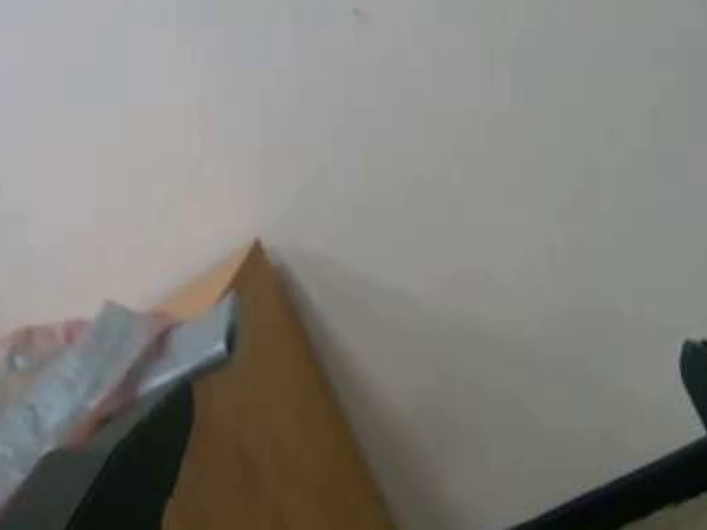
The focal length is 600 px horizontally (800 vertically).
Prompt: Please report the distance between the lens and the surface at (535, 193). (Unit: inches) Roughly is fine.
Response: 25 in

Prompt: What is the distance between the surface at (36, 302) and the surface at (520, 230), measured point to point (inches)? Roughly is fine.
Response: 22 in

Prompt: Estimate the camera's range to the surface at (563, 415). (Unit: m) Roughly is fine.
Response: 0.69 m

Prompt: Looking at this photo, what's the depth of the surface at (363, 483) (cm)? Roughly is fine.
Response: 71 cm

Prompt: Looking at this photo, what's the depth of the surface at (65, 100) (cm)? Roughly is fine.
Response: 66 cm

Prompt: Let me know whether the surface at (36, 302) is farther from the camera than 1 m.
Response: No

